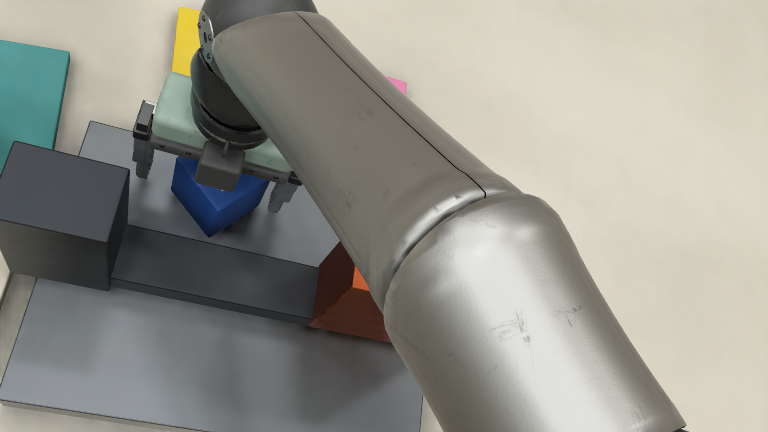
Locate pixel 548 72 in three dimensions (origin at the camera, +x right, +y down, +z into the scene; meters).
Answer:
(0.221, -0.193, 0.934)

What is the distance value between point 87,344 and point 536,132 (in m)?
0.580

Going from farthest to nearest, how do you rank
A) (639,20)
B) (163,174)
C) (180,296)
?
(639,20) → (163,174) → (180,296)

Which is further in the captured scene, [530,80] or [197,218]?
[530,80]

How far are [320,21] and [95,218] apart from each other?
22.5 centimetres

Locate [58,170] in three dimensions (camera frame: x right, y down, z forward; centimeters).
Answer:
(-23.0, -3.2, 49.0)

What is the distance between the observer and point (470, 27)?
0.915m

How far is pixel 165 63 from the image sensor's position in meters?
0.744

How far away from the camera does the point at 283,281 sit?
0.624 metres

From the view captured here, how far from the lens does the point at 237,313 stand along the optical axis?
63.3cm

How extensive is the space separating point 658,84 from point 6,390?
891 millimetres

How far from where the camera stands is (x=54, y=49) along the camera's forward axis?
69.2cm

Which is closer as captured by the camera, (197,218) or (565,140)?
(197,218)

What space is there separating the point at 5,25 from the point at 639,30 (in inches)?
32.80

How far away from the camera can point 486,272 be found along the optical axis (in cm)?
23.7

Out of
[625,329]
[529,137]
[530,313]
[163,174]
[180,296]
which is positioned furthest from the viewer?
[529,137]

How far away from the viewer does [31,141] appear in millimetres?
651

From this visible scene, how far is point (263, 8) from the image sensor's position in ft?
1.334

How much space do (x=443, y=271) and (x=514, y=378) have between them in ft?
0.140

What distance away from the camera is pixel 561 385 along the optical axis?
21.9cm

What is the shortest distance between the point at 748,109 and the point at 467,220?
97.3cm

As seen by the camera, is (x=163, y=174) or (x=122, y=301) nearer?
(x=122, y=301)

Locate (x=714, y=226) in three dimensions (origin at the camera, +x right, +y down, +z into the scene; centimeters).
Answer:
(44.5, 1.4, 93.5)
